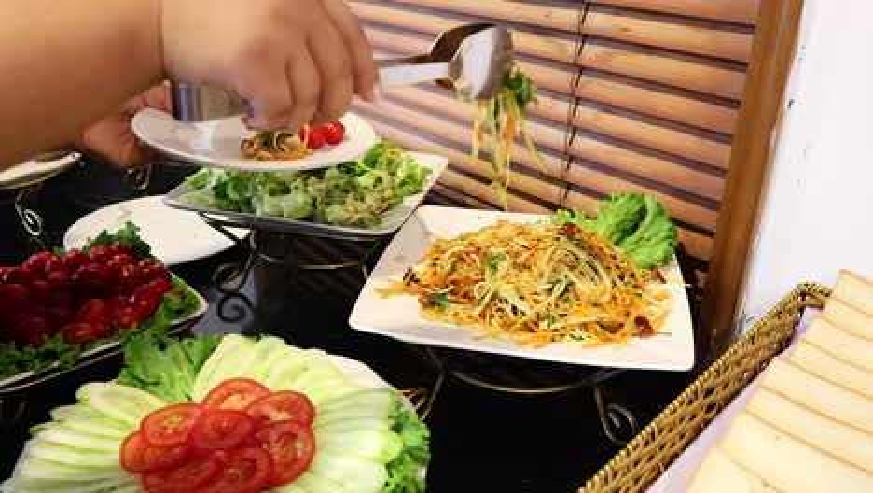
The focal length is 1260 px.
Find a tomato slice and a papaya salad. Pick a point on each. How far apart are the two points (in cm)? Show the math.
Tomato slice: pixel (150, 454), depth ≈ 97.3 cm
Papaya salad: pixel (553, 277), depth ≈ 121.7 cm
Offset across the image ≈ 36.0 cm
Depth offset = 121.7 − 97.3 = 24.4 cm
Straight-line distance = √(offset across the image² + depth offset²) = √(36.0² + 24.4²) = 43.5 cm
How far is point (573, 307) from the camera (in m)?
1.182
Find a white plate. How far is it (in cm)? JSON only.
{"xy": [465, 337], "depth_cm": 111.1}
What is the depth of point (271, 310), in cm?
130.2
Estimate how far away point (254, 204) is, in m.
1.348
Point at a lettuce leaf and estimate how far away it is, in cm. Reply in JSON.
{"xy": [165, 363], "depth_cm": 105.5}
